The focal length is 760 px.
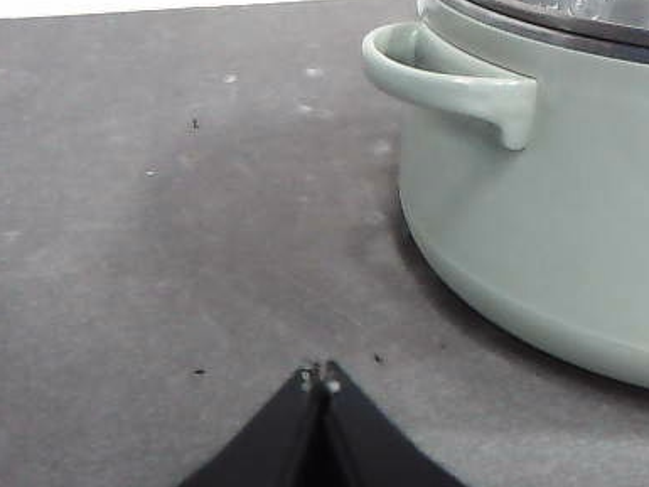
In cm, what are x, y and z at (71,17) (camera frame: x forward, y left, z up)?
(74.4, 24.7, 22.1)

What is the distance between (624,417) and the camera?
11.21 inches

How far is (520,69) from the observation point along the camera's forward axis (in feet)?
0.813

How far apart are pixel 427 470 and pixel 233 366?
0.229 metres

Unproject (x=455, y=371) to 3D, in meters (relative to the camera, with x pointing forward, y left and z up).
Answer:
(0.308, -0.053, -0.051)

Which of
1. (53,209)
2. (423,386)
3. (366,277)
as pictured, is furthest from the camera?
(53,209)

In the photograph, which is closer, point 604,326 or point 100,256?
point 604,326

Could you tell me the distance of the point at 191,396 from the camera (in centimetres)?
30.0

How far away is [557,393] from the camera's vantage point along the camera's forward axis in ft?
0.971

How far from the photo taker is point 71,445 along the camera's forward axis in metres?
0.281

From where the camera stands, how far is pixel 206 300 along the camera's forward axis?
0.353 meters

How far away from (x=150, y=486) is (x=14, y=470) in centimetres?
5.0

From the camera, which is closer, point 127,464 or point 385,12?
point 127,464

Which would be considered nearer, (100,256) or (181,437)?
(181,437)

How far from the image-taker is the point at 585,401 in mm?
292

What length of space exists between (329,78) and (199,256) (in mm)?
254

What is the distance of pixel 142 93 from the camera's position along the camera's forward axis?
0.570 meters

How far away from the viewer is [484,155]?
10.67 inches

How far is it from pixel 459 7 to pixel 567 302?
110 millimetres

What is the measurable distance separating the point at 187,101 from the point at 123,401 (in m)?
0.306

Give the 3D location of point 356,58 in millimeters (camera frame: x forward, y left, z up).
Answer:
(623, -26, 152)

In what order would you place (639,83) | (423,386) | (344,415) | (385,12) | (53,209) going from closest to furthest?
(344,415)
(639,83)
(423,386)
(53,209)
(385,12)

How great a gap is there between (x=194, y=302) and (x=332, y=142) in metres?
0.180
